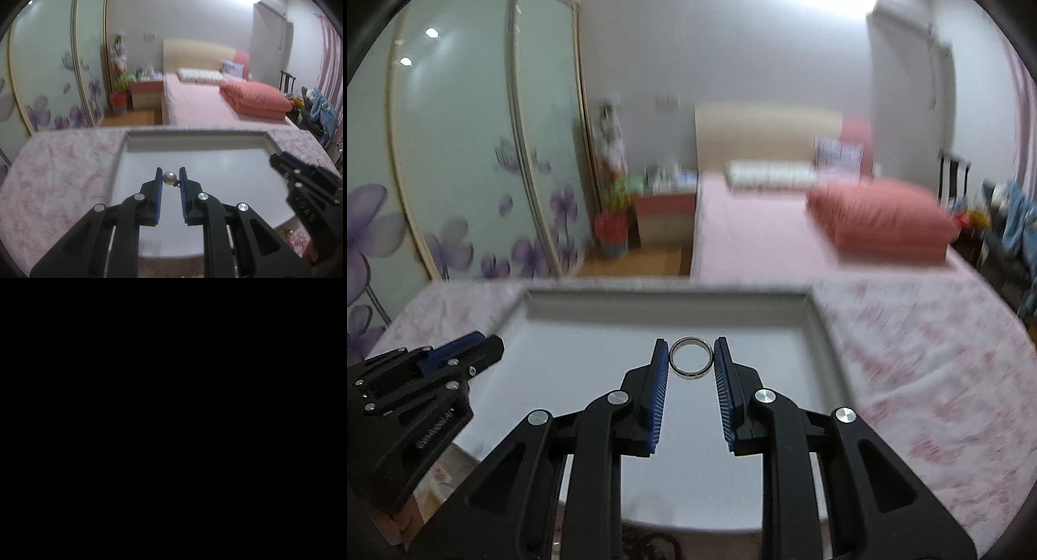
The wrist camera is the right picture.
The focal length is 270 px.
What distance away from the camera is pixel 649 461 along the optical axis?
0.15m

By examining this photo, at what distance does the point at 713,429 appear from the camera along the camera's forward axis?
0.565 ft

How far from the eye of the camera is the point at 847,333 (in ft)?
0.77

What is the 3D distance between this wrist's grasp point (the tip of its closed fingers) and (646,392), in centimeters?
5.5

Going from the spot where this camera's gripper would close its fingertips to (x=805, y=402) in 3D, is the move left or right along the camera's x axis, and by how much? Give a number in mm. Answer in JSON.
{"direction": "right", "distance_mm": 88}

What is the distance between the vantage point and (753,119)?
1692 millimetres

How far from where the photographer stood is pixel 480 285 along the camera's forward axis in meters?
0.37

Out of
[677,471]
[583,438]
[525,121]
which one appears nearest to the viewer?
[583,438]

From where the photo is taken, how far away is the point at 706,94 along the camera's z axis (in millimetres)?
1658

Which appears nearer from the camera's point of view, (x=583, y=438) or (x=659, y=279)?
(x=583, y=438)

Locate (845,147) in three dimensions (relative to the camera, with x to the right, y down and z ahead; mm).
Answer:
(1210, -1051, 1650)

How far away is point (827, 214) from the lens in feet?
3.55

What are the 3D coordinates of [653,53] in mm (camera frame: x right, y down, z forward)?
(-285, -1737, 1475)

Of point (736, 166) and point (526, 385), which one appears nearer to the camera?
point (526, 385)

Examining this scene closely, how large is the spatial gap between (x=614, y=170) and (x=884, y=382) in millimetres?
2029

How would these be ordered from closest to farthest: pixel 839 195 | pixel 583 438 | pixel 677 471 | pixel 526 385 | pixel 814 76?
pixel 583 438 → pixel 677 471 → pixel 526 385 → pixel 839 195 → pixel 814 76

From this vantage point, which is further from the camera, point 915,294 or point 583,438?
point 915,294

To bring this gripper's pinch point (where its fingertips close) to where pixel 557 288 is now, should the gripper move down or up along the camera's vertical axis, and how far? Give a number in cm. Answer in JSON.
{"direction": "up", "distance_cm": 2.7}

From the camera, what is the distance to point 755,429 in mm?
66

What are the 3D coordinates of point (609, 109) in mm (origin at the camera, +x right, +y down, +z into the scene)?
(-608, -1264, 1602)

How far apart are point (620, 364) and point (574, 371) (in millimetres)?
45

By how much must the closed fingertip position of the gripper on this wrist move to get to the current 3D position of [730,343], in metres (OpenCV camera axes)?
(0.035, 0.022, 0.114)

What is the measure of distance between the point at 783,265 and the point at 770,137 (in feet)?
4.37

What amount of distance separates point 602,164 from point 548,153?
1.695ft

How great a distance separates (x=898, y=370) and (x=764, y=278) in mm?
696

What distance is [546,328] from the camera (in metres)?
0.27

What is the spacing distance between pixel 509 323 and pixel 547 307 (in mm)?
52
